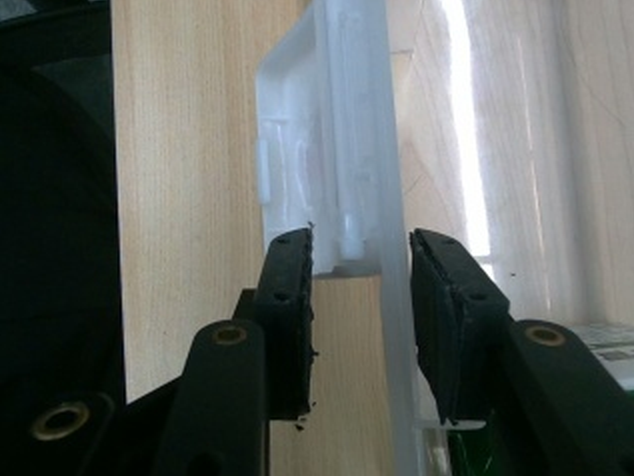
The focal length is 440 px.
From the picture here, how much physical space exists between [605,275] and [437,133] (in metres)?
0.09

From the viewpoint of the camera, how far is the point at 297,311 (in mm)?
77

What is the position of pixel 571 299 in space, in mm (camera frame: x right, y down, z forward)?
(99, 24, 166)

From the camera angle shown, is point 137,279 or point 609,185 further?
point 137,279

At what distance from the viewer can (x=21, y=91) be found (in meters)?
0.26

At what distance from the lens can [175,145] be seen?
19.3 centimetres

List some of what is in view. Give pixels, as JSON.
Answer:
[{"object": "latch", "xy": [317, 139]}]

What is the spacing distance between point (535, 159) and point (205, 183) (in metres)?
0.14

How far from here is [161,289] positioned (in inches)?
7.39

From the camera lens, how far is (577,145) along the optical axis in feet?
0.56

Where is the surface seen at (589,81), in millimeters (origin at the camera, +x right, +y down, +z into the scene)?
(110, -64, 172)

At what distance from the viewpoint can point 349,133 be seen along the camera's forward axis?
2.79 inches

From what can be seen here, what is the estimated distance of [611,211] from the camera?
0.17m

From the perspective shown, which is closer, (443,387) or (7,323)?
(443,387)

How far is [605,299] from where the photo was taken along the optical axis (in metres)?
0.17

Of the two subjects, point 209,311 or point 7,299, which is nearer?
point 209,311

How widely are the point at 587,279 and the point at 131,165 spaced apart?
19.6 cm

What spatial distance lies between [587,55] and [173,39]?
0.18 metres
